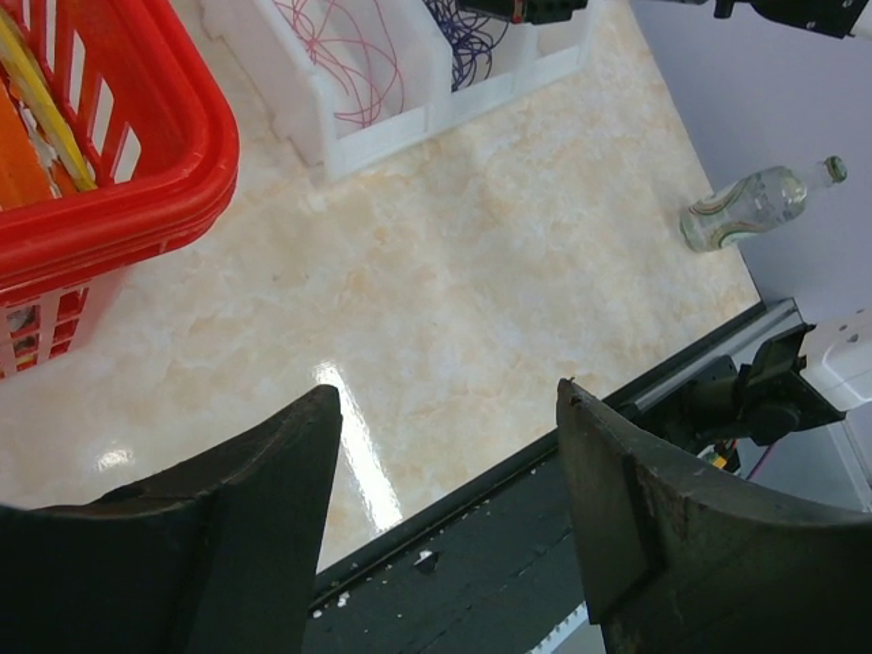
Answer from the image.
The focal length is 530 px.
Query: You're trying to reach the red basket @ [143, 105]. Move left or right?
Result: Left
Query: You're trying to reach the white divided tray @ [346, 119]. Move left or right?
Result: Left
